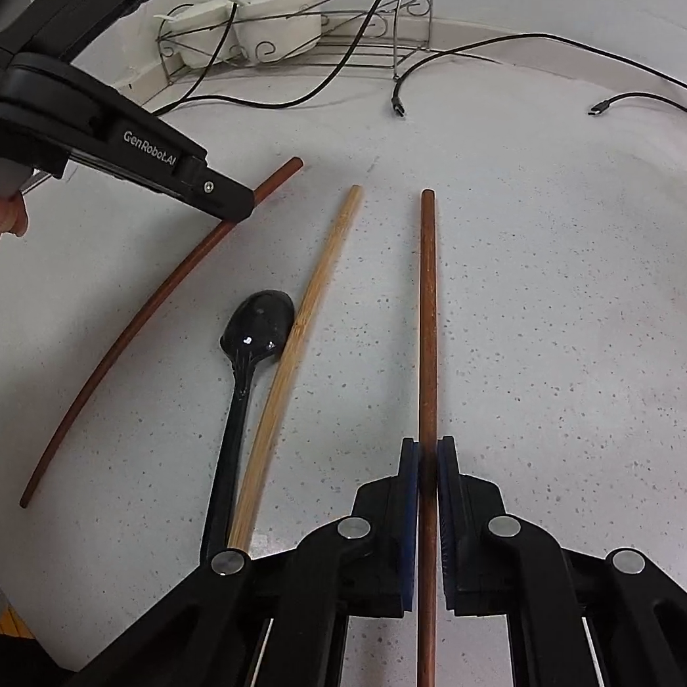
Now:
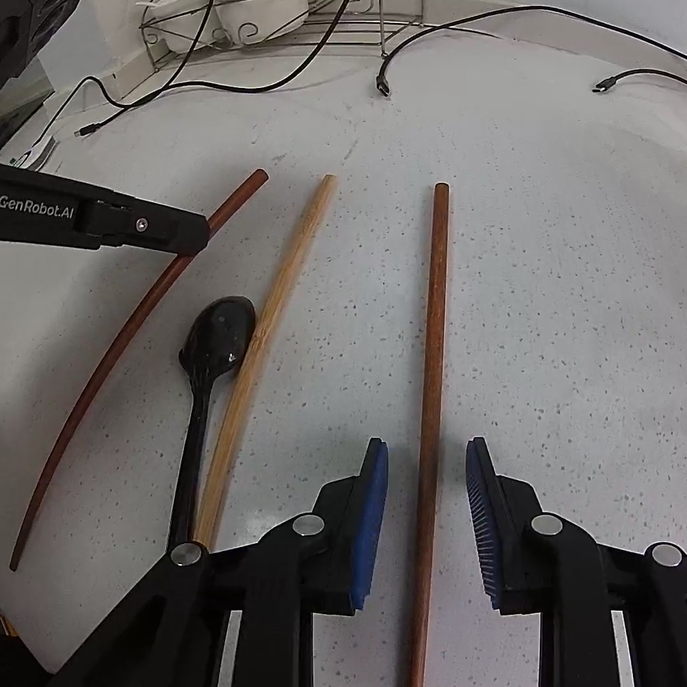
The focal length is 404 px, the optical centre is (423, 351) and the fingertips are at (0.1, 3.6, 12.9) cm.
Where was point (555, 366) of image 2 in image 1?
[566, 351]
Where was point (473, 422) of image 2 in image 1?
[498, 399]
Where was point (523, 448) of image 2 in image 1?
[543, 421]
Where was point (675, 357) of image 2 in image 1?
[670, 345]
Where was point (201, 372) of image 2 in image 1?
[244, 356]
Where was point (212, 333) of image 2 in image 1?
[252, 323]
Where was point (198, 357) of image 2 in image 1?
[239, 343]
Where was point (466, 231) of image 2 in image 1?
[483, 237]
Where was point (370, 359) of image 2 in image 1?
[404, 345]
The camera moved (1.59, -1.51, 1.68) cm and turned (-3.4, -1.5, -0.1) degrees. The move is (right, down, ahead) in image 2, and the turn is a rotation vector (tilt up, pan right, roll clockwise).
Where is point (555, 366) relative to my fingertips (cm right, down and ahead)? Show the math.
In image 1: (566, 351)
Lens distortion: small
Without the rotation = (566, 351) rotated by (3.4, 1.5, 0.1) degrees = (578, 327)
Disparity in y = 327 - 366 = -39 px
Pixels from centre = 327 - 351 = -24 px
Depth = (focal length · move down - pixels from centre · move ahead) / disparity = (404 · (-1.51) - (-24) · 1.68) / (-39) = (-610.04 - (-40.32)) / (-39) = -569.72 / (-39) = 14.6 cm
Right of the camera ≈ 5.0 cm
Down from the camera ≈ 0.6 cm
From the fingertips = (right, down, depth) - fingertips = (5.0, 0.6, 14.6) - (0.1, 3.6, 12.9) = (4.9, -3.0, 1.7) cm
If I closed now, would that point be between the fingertips? no
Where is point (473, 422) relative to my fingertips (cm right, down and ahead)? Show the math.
In image 1: (498, 399)
Lens distortion: small
Without the rotation = (498, 399) rotated by (3.4, 1.5, 0.1) degrees = (509, 375)
Disparity in y = 375 - 422 = -47 px
Pixels from centre = 375 - 351 = 24 px
Depth = (focal length · move down - pixels from centre · move ahead) / disparity = (404 · (-1.51) - 24 · 1.68) / (-47) = (-610.04 - 40.32) / (-47) = -650.36 / (-47) = 13.8 cm
Right of the camera = (x - centre x) · depth / focal length = (473 - 423) · 13.8 / 404 = 1.7 cm
Down from the camera = (y - centre y) · depth / focal length = (422 - 351) · 13.8 / 404 = 2.4 cm
From the fingertips = (right, down, depth) - fingertips = (1.7, 2.4, 13.8) - (0.1, 3.6, 12.9) = (1.6, -1.2, 0.9) cm
If I closed now, would that point be between the fingertips? maybe
